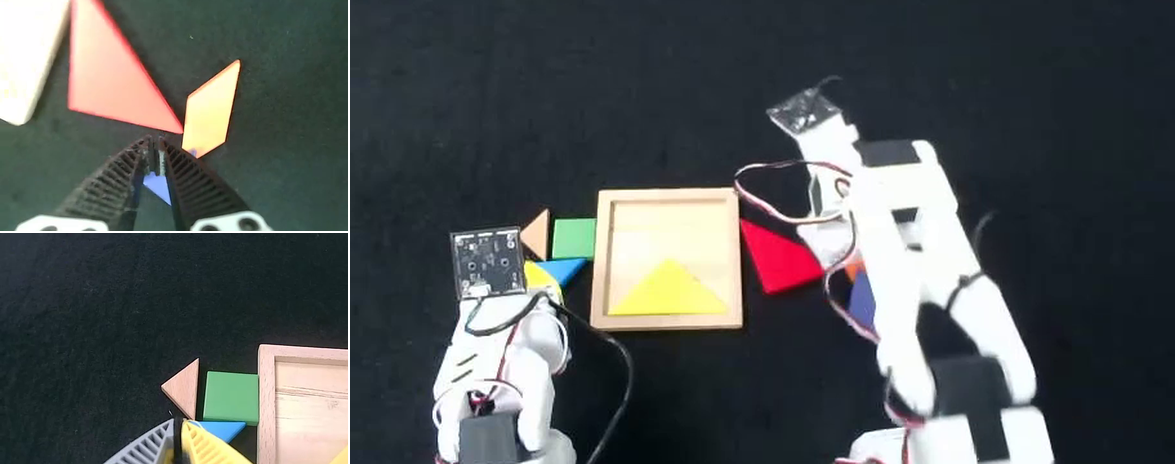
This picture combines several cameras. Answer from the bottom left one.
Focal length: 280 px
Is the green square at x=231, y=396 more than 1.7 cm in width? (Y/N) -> Y
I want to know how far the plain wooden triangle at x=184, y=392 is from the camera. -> 19.0 cm
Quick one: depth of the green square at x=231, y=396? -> 18.6 cm
